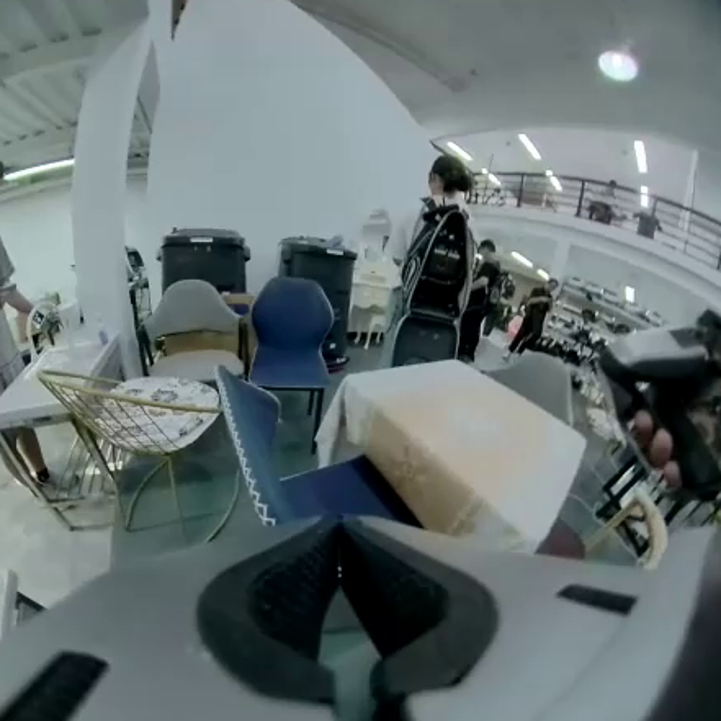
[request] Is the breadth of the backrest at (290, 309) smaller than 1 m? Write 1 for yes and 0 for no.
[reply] 1
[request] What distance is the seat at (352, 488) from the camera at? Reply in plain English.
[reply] It's 0.658 m away.
